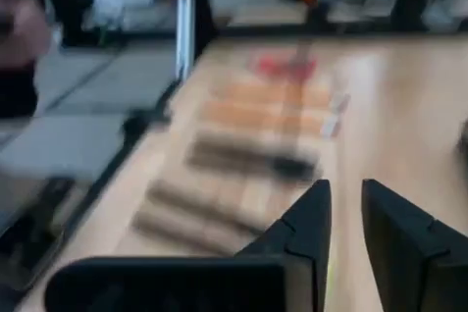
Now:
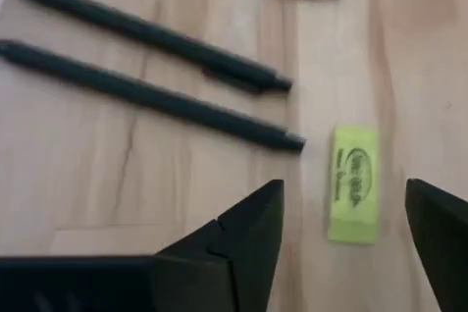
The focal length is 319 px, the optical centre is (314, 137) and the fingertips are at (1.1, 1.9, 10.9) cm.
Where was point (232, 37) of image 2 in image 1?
[254, 210]
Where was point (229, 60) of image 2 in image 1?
[249, 221]
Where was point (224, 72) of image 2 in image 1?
[246, 228]
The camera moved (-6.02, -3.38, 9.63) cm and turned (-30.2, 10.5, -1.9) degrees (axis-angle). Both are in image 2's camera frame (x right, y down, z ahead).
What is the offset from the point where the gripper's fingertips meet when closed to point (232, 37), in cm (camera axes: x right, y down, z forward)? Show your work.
Match in image 1: (254, 210)
Lens distortion: small
Corrected for the turn = (254, 210) rotated by (30.2, -10.5, 1.9) degrees = (187, 33)
Disparity in x = 187 - 232 = -45 px
Pixels from centre = 187 - 314 = -127 px
Depth = (focal length * move right - pixels from centre * move ahead) / disparity = (319 * (-6.02) - (-127) * 9.63) / (-45) = (-1920.38 - (-1223.01)) / (-45) = -697.37 / (-45) = 15.5 cm
Right of the camera = (x - centre x) * depth / focal length = (232 - 314) * 15.5 / 319 = -4.0 cm
Down from the camera = (y - centre y) * depth / focal length = (37 - 137) * 15.5 / 319 = -4.9 cm
Offset = (right, down, depth) - fingertips = (-4.0, -4.9, 15.5) - (1.1, 1.9, 10.9) = (-5.1, -6.8, 4.6) cm
If I closed now, would that point be between the fingertips? no
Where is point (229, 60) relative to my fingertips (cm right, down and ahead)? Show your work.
Match in image 1: (249, 221)
Lens distortion: small
Corrected for the turn = (249, 221) rotated by (30.2, -10.5, 1.9) degrees = (183, 45)
Disparity in x = 183 - 229 = -46 px
Pixels from centre = 183 - 314 = -131 px
Depth = (focal length * move right - pixels from centre * move ahead) / disparity = (319 * (-6.02) - (-131) * 9.63) / (-46) = (-1920.38 - (-1261.53)) / (-46) = -658.85 / (-46) = 14.3 cm
Right of the camera = (x - centre x) * depth / focal length = (229 - 314) * 14.3 / 319 = -3.8 cm
Down from the camera = (y - centre y) * depth / focal length = (60 - 137) * 14.3 / 319 = -3.5 cm
Offset = (right, down, depth) - fingertips = (-3.8, -3.5, 14.3) - (1.1, 1.9, 10.9) = (-4.9, -5.4, 3.4) cm
If I closed now, would that point be between the fingertips? no
